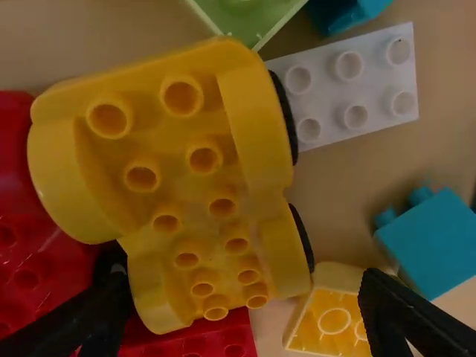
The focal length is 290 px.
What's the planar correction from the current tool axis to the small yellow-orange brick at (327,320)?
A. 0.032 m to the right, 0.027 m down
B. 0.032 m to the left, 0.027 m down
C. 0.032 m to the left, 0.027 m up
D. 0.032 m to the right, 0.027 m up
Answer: A
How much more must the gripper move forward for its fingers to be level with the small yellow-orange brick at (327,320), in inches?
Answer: 0.3 in
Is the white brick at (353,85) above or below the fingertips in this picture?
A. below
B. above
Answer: B
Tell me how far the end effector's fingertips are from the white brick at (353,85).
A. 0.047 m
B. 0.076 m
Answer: B
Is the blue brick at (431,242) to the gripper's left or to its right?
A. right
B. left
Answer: A
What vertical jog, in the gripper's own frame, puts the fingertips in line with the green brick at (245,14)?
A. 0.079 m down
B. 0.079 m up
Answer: B
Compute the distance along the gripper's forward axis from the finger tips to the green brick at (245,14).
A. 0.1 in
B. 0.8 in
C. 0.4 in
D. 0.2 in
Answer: B
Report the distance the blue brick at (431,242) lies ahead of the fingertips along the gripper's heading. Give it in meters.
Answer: 0.016 m
